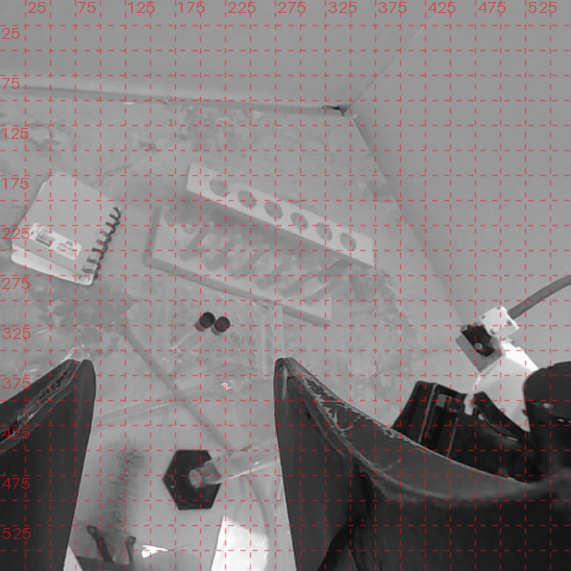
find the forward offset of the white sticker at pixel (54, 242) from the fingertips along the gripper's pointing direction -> 29.1 cm.
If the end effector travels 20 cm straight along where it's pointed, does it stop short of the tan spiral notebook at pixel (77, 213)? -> Yes.
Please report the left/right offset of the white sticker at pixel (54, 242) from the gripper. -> 14.3 cm left.
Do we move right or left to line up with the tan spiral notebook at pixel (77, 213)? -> Left.
